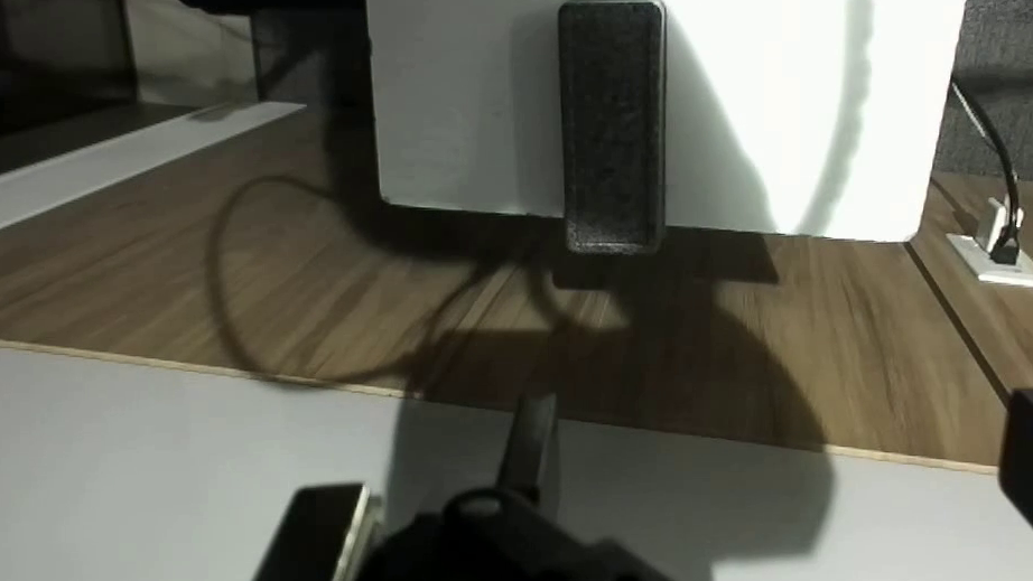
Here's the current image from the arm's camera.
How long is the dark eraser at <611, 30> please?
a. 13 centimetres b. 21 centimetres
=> a
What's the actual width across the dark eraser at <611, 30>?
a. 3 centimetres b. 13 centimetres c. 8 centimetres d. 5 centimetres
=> d
